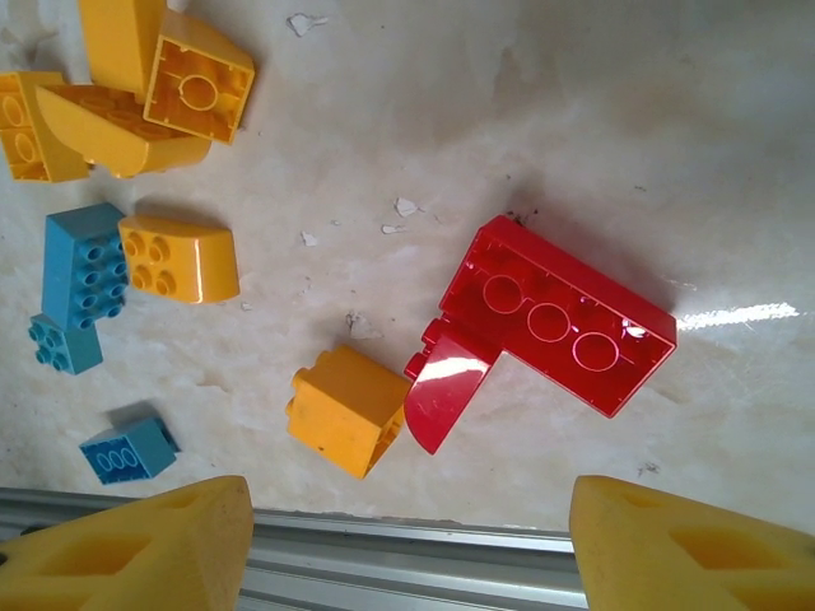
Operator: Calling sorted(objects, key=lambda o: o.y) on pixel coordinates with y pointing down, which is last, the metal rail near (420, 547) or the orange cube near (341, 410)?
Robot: The metal rail
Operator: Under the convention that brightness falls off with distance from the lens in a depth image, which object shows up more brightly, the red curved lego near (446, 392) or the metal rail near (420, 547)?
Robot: The red curved lego
